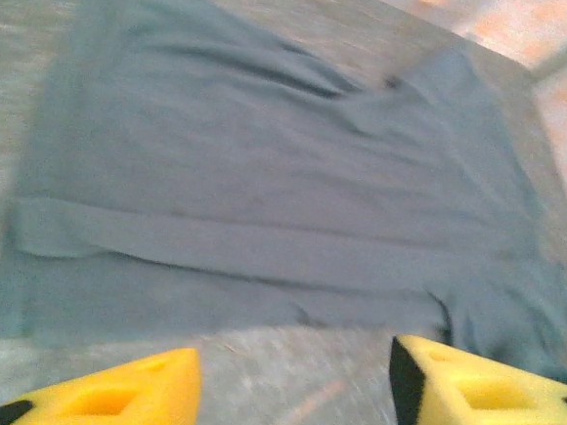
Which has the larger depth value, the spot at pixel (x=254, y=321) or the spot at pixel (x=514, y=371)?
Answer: the spot at pixel (x=254, y=321)
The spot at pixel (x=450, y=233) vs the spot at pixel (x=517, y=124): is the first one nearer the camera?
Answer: yes
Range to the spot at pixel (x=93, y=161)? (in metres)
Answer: 0.299 m
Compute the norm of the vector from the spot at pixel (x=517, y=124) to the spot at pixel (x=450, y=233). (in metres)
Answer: 0.320 m
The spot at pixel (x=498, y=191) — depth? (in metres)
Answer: 0.557 m
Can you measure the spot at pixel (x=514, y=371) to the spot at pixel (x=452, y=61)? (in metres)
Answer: 0.646 m
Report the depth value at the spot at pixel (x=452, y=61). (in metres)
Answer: 0.610 m
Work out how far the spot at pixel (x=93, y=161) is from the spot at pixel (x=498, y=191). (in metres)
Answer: 0.530 m
